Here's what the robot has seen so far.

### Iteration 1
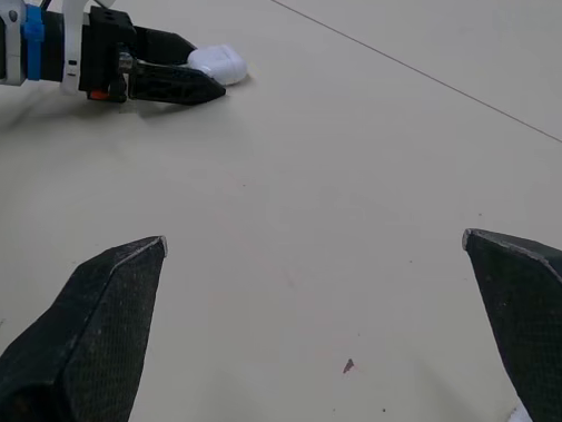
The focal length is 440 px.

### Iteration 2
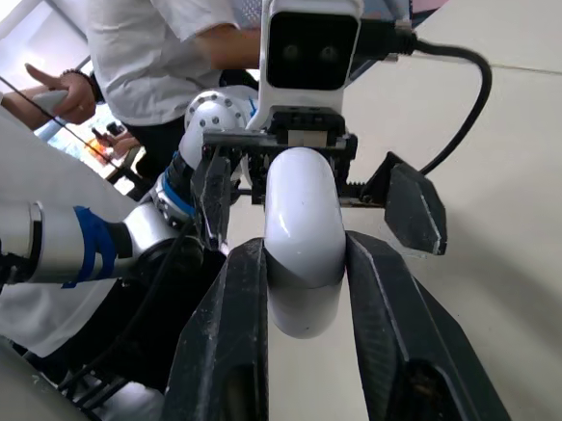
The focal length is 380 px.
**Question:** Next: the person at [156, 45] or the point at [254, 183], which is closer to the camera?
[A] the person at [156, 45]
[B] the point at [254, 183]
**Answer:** [B] the point at [254, 183]

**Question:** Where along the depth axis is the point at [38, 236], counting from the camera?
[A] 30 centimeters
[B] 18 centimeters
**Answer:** [A] 30 centimeters

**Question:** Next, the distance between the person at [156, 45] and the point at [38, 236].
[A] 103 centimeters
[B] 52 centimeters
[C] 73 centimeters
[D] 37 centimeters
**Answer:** [C] 73 centimeters

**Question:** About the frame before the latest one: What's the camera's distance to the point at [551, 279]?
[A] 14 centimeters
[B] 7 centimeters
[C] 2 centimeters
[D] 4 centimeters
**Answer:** [B] 7 centimeters

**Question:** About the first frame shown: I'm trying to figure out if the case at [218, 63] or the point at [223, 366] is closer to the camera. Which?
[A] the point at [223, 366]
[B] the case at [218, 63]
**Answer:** [A] the point at [223, 366]

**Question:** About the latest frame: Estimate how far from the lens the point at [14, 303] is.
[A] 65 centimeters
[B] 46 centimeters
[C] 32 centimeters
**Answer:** [A] 65 centimeters

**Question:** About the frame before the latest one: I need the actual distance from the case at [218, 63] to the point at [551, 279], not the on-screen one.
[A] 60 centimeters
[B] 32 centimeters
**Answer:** [B] 32 centimeters

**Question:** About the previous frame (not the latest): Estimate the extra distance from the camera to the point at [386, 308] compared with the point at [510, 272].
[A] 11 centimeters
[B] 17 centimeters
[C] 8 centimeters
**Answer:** [A] 11 centimeters

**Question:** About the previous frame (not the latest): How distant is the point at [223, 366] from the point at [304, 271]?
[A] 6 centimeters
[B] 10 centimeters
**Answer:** [A] 6 centimeters

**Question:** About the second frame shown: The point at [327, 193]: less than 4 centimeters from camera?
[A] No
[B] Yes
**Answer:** [A] No

